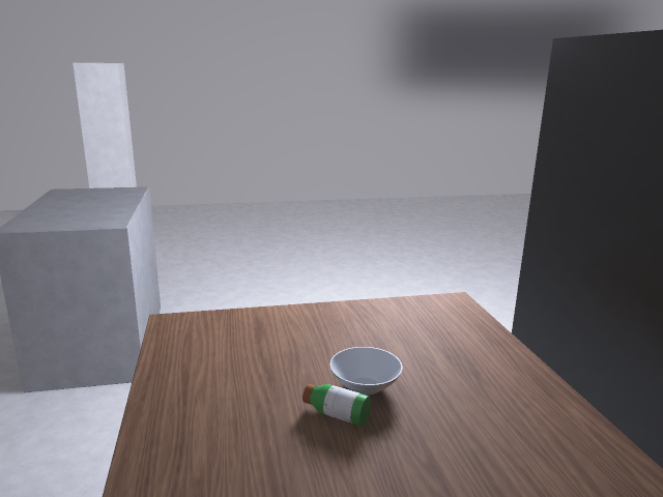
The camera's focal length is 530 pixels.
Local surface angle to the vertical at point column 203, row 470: 90°
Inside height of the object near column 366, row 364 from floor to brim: 4.2 cm
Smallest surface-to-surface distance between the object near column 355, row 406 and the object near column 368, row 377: 1.4 cm
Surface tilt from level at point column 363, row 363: 47°
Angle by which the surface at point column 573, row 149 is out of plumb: 0°
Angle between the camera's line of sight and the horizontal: 19°
